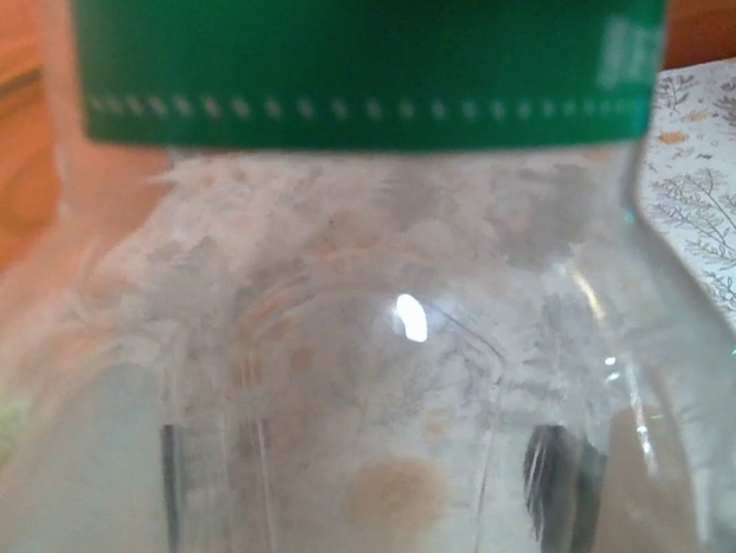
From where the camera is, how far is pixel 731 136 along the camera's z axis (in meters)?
0.404

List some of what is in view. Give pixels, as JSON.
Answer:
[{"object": "green label band", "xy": [361, 42]}]

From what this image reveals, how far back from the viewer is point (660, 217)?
0.353m

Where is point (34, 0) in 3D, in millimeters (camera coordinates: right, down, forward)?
(-396, -327, 614)

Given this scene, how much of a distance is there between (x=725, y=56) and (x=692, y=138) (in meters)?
0.224

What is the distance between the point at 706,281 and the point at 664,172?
0.126 metres

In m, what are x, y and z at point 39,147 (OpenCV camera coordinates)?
(-0.389, -0.152, 0.619)

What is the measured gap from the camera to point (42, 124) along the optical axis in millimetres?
624

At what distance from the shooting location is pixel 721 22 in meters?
0.545

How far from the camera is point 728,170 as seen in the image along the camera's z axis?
37.2 cm

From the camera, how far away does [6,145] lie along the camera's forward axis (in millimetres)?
581

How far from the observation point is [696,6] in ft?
1.768

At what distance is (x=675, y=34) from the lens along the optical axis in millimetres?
557
